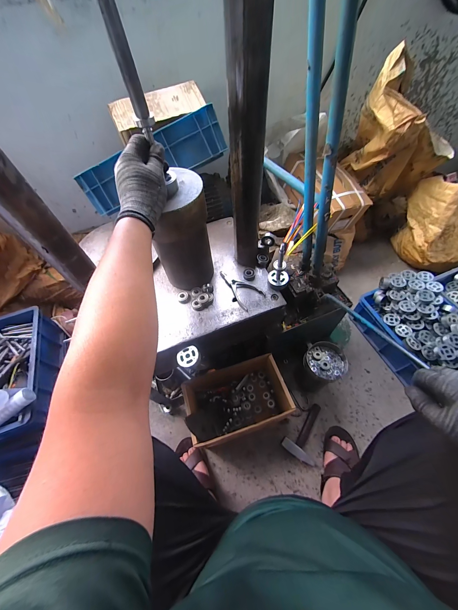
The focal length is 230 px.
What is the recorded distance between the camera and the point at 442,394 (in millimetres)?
302

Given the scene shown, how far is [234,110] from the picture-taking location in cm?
37.1

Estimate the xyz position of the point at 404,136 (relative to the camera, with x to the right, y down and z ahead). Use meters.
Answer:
(0.596, -0.574, 0.787)

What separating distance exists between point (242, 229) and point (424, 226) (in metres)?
0.930

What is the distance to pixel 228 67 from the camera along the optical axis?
336mm

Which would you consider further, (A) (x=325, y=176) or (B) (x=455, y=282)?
(B) (x=455, y=282)

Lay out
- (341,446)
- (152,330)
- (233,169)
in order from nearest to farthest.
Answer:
(152,330) < (233,169) < (341,446)

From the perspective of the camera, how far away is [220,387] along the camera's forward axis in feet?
2.895

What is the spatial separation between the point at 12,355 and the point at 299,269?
102.6 cm

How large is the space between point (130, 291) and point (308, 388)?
84.3cm

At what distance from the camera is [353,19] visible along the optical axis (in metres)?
0.332

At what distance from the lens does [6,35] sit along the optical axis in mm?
591

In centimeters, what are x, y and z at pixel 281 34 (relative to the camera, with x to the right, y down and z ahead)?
(17.9, -92.6, 79.2)

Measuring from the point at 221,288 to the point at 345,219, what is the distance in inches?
28.89

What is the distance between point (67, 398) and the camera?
0.638ft

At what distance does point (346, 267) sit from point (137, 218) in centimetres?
114.0

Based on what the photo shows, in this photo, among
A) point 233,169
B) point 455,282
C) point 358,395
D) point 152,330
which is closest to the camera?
point 152,330

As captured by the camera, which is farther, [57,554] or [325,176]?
[325,176]

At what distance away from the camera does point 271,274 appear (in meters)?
0.617

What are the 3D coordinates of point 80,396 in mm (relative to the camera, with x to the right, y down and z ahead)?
(-125, 77, 194)

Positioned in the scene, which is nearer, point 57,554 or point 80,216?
point 57,554

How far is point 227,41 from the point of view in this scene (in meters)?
0.315

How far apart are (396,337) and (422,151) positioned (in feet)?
2.282
